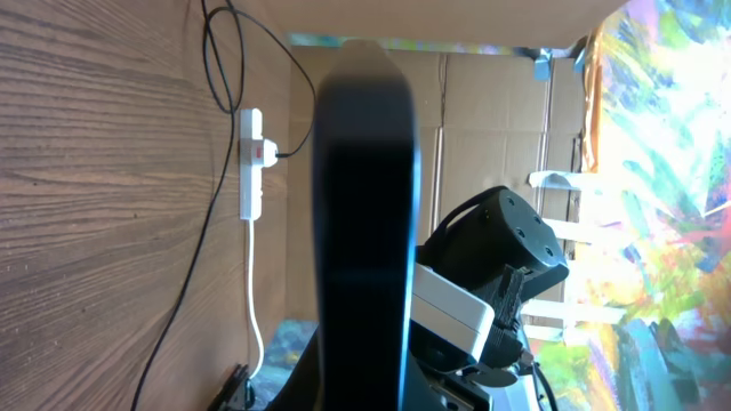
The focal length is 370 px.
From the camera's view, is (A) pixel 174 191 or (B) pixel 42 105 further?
(A) pixel 174 191

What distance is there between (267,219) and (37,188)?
0.620 meters

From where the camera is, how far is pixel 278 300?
3.358 feet

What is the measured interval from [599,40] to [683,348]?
0.976m

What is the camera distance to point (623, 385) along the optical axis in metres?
1.156

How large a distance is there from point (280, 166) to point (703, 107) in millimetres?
1228

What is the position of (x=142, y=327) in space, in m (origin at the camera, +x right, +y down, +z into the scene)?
(-0.242, 0.131, 0.398)

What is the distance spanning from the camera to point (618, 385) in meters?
1.156

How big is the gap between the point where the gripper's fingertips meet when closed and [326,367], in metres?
0.035

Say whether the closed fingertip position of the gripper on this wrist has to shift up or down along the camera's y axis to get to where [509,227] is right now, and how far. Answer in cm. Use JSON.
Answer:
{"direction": "up", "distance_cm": 2.1}

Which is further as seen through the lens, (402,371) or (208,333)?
(208,333)

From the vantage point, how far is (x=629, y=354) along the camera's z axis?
3.760 ft

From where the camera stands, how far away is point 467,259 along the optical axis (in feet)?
0.786

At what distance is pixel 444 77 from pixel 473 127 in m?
0.166

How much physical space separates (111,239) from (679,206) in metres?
1.398

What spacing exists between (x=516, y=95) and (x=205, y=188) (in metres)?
0.902

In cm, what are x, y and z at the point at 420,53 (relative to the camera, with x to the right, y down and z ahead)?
(15.5, -43.7, 105.7)

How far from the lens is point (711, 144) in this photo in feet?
3.557

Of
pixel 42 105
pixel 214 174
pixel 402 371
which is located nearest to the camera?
pixel 402 371

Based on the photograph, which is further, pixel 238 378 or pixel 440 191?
pixel 440 191

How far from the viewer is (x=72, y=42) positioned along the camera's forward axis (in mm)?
291

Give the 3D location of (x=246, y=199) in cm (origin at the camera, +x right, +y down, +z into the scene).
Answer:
(-22.2, -1.3, 68.6)

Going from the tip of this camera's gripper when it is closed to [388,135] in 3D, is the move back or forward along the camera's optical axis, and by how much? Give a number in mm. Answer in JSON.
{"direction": "back", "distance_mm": 46}

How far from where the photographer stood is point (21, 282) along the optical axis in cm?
25.5

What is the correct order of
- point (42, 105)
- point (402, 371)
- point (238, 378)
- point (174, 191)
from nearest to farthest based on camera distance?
point (402, 371), point (42, 105), point (174, 191), point (238, 378)

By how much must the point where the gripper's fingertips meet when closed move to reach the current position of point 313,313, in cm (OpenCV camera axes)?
(-16.2, 29.6, 104.4)

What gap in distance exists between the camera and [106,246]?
339mm
